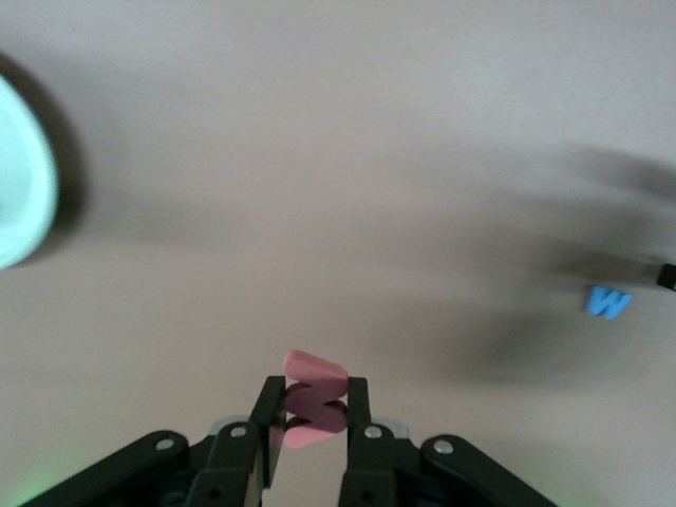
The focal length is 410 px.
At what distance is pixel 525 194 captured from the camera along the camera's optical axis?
0.383 metres

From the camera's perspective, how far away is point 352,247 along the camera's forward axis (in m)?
0.394

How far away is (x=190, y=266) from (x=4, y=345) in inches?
8.57

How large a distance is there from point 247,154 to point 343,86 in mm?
100

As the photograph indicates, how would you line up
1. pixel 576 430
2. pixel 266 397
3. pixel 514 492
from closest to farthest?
pixel 514 492 < pixel 266 397 < pixel 576 430

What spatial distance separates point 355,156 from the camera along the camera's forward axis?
0.361m

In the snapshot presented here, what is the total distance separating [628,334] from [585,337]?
0.162ft

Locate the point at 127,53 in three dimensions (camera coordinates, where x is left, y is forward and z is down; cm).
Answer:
(16.9, 32.1, -16.2)

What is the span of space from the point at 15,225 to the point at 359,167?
0.310 m

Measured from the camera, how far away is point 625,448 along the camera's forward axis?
0.520 metres

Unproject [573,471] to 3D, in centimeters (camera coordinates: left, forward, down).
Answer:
(-30.3, 53.1, 28.0)

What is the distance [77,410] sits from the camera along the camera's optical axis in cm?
45.3

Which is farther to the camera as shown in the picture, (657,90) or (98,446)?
(98,446)

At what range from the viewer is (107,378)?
0.438 m

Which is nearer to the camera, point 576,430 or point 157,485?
point 157,485

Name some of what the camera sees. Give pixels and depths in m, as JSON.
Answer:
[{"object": "green plate", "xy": [18, 202], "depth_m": 0.355}]

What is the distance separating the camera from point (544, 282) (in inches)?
16.54

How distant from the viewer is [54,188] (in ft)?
1.088
